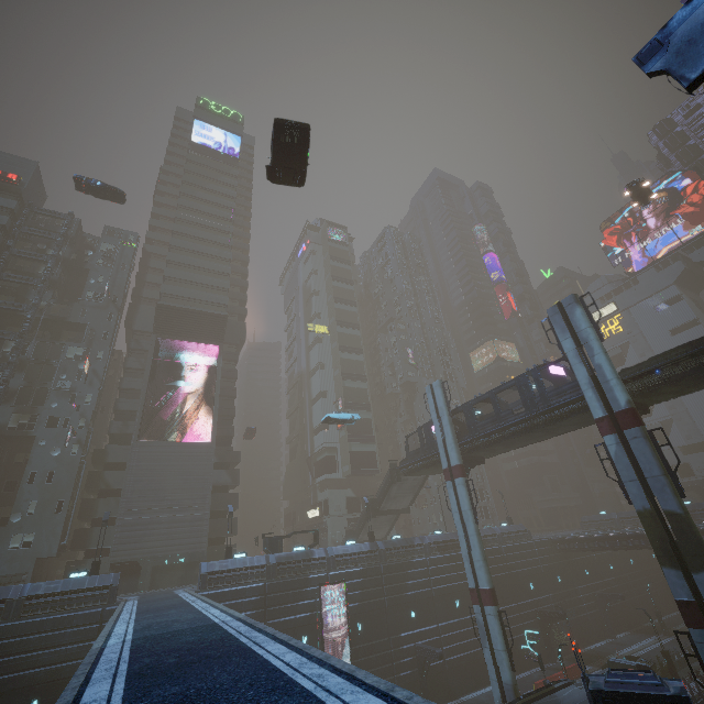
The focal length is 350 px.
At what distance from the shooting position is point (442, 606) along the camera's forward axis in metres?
37.7

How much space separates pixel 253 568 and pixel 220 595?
131 inches

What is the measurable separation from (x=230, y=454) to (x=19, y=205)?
45061 mm

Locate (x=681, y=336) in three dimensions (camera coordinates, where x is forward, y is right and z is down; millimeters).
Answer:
(70938, 66393, -3214)

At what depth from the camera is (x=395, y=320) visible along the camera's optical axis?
79.0 m

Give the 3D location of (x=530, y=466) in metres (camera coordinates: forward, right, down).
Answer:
(77.69, 39.45, 25.37)

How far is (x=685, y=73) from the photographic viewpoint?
10.1 meters

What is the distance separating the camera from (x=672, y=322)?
72500mm

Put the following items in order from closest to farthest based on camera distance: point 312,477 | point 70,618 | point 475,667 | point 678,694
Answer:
point 678,694 < point 70,618 < point 475,667 < point 312,477

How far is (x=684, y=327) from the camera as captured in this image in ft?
233

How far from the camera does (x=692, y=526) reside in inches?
664

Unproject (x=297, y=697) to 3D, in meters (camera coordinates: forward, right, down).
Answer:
(5.69, -0.88, 5.59)

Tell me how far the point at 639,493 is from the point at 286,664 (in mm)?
20190

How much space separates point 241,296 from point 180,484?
32251 mm

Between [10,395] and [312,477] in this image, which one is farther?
[312,477]

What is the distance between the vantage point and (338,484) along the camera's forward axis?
2413 inches

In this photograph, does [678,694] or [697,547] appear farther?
[697,547]

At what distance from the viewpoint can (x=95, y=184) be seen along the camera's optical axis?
35.5 meters

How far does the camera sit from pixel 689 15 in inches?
400

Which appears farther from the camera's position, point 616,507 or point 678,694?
point 616,507

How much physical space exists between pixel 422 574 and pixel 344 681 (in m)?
37.6

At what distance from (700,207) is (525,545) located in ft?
250

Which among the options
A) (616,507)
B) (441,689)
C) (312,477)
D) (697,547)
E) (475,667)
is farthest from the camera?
(616,507)
